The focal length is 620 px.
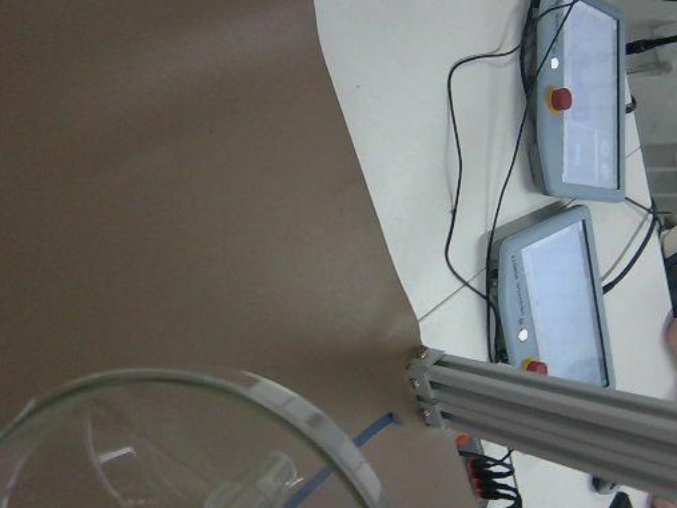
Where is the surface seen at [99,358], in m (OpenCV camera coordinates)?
(-0.145, 0.064, 0.381)

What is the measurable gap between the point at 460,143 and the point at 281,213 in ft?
1.166

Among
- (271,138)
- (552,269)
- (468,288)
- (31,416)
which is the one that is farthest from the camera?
(552,269)

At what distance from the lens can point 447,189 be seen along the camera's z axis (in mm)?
732

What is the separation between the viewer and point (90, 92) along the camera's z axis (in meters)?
0.371

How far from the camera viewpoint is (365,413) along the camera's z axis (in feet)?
1.702

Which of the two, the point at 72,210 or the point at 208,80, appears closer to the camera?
the point at 72,210

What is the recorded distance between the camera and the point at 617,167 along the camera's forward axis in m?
0.923

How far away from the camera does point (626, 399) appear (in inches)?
16.21

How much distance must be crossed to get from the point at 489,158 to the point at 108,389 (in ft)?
2.080

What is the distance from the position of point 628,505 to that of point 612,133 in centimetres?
61.9

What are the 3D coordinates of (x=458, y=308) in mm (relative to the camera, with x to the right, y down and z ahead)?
(146, 66, 750)

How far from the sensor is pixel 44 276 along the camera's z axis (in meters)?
0.360

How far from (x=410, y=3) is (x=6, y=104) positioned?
46.9 centimetres

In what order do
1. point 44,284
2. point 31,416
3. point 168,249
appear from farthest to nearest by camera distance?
point 168,249, point 44,284, point 31,416

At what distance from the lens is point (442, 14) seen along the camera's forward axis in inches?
28.13

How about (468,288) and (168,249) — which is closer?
(168,249)

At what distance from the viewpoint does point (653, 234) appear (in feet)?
3.519

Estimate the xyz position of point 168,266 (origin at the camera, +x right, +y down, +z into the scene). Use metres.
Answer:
(-0.110, 0.008, 0.407)

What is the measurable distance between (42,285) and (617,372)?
91.6 cm

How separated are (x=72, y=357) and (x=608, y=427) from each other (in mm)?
343

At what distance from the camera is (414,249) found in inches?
27.54

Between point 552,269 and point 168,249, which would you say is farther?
point 552,269
